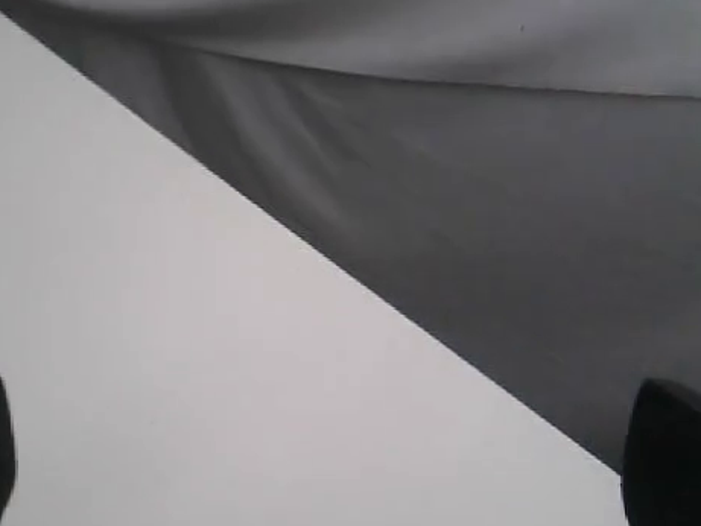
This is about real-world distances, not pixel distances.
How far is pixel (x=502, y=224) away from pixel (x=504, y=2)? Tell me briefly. It comes to 332 millimeters.
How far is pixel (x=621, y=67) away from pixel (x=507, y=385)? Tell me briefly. It comes to 583 millimeters.
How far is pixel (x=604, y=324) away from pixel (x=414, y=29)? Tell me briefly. It comes to 530 millimeters.
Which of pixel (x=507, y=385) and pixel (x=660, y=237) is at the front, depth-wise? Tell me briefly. Pixel (x=660, y=237) sits closer.
